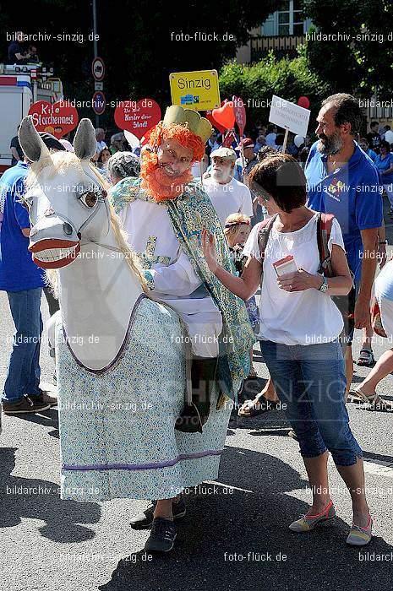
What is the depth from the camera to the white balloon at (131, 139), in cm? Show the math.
Edges: (125, 129), (136, 148)
Actual size parallel to the image plane ≈ 25.1 cm
Size in pixels = √((136 − 125)² + (148 − 129)²) = 22 px
Focal length ≈ 870 px
Distance = focal length × actual size / size in pixels = 870 × 25.1 / 22 = 992.6 cm
